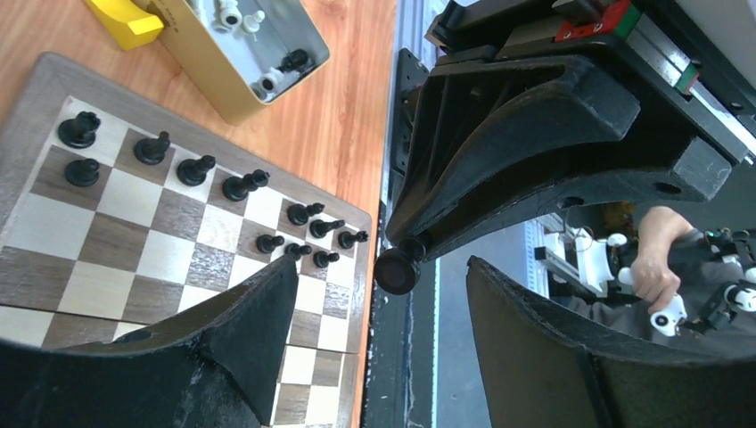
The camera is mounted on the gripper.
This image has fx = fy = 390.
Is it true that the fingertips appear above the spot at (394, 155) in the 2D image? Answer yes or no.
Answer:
no
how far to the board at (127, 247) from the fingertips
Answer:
approximately 17.9 centimeters
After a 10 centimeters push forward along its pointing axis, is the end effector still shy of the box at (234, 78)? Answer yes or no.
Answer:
yes
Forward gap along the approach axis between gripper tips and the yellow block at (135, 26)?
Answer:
approximately 18.6 centimeters
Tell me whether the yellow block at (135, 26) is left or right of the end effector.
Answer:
left
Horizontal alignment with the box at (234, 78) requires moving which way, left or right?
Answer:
left
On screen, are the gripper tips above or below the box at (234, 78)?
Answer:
below
